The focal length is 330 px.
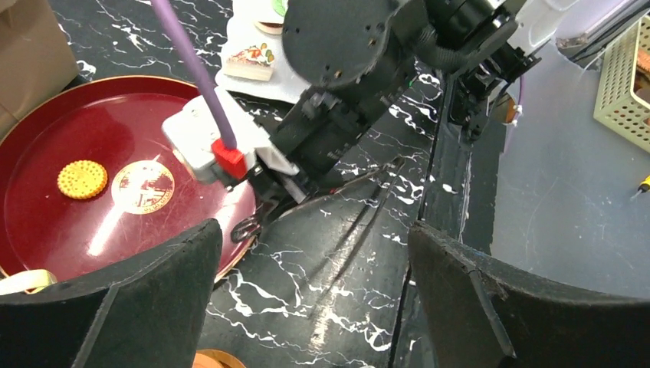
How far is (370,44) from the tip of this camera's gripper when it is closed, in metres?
0.090

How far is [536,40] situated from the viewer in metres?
0.467

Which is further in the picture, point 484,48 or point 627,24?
point 627,24

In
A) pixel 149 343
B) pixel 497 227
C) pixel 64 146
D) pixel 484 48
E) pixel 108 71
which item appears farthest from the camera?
pixel 497 227

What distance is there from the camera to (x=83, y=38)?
1.532 feet

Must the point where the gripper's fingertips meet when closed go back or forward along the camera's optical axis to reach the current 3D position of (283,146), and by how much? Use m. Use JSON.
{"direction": "forward", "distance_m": 0.089}

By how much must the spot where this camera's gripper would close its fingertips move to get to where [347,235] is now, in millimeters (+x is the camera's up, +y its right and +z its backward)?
(-48, 41, -301)

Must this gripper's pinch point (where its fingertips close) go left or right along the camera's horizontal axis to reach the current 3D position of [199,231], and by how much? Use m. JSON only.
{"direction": "left", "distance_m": 0.043}

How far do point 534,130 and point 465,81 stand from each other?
0.172 m

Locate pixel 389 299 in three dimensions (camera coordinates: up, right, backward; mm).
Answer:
(-146, 91, -431)

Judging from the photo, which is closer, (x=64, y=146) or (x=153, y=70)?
(x=64, y=146)

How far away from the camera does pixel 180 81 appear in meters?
0.446

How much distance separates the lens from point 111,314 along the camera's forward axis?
7.1 centimetres

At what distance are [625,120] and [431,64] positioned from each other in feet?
2.283

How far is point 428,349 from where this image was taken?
42.1cm

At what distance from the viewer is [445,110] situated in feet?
1.918

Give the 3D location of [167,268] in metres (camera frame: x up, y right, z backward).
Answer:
(-0.024, -0.044, -0.096)

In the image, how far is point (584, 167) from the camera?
2.041 ft

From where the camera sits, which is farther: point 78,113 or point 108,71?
point 108,71

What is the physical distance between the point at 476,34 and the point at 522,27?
1.122 feet

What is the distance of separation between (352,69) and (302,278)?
1.011 ft

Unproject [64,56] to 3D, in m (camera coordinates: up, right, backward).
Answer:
(0.159, -0.311, -0.399)

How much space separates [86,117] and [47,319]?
461 millimetres

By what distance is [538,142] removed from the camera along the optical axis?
61.7 centimetres

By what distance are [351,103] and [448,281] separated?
13.9 cm

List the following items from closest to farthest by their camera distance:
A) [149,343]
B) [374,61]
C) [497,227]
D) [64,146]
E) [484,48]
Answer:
1. [149,343]
2. [374,61]
3. [484,48]
4. [64,146]
5. [497,227]

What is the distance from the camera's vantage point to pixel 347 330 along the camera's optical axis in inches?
15.91
